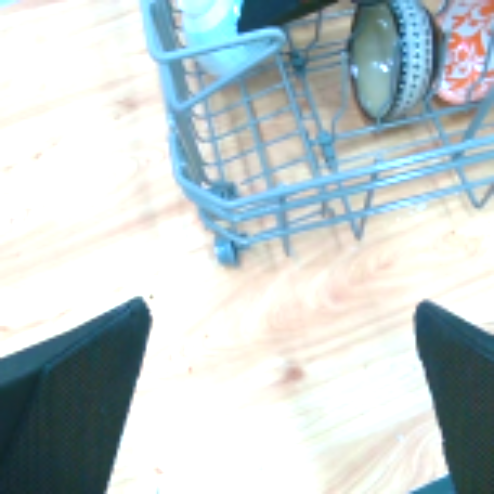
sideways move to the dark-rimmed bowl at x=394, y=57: 8.7 cm to the right
